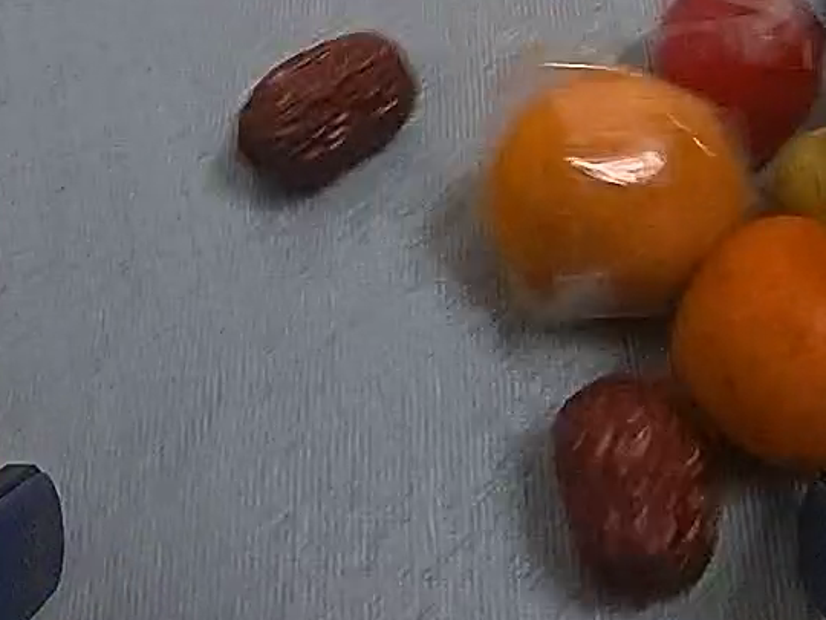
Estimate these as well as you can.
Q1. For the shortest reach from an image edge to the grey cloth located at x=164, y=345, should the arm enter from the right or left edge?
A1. left

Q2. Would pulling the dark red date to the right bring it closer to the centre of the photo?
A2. no

